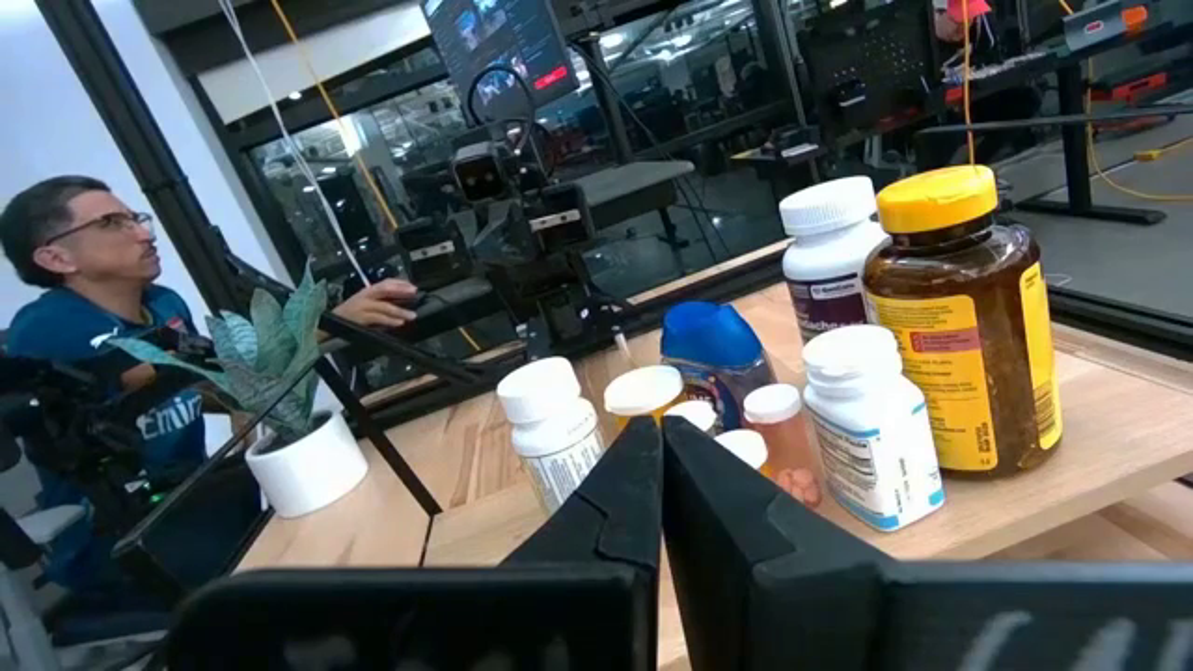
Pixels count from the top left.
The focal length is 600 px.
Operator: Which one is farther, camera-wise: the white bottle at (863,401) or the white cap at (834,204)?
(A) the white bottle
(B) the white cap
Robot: B
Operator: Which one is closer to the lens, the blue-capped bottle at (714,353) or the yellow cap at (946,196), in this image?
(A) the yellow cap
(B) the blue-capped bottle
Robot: A
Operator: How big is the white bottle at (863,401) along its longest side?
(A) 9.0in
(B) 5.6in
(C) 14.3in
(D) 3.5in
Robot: D
